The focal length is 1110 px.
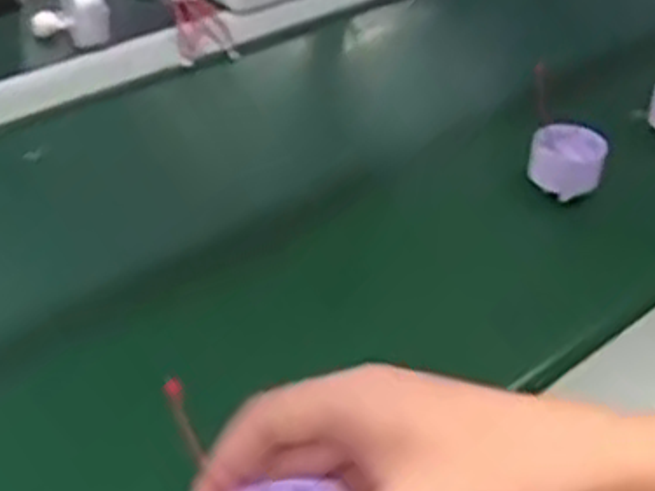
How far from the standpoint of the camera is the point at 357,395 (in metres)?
0.383

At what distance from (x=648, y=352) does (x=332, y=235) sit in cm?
42.8

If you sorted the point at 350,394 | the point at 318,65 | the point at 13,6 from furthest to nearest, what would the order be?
1. the point at 318,65
2. the point at 13,6
3. the point at 350,394

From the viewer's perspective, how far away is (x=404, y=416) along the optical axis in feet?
1.235

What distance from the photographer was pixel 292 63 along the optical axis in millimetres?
1011

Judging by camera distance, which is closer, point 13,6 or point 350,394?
point 350,394

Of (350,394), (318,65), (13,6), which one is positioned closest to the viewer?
(350,394)

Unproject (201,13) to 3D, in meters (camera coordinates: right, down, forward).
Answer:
(-0.099, -0.183, 0.871)

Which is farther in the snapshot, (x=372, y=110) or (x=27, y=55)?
(x=372, y=110)

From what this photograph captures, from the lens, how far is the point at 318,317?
3.590ft

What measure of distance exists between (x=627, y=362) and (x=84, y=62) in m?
0.442

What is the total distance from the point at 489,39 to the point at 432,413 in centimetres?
79.6

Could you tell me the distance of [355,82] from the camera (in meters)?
1.052

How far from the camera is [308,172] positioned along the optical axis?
1.052 m

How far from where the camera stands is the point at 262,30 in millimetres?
878

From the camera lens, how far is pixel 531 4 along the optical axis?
114.6cm

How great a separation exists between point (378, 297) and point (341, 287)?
0.046 metres

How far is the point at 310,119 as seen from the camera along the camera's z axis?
104.1 cm

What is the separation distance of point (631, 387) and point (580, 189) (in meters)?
0.137

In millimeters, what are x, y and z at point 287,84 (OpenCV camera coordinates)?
(-37, -147, 1013)

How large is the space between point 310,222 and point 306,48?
6.61 inches

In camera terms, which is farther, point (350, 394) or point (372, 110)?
point (372, 110)

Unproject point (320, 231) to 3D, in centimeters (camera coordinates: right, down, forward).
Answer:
(-0.7, -1.4, 108.1)
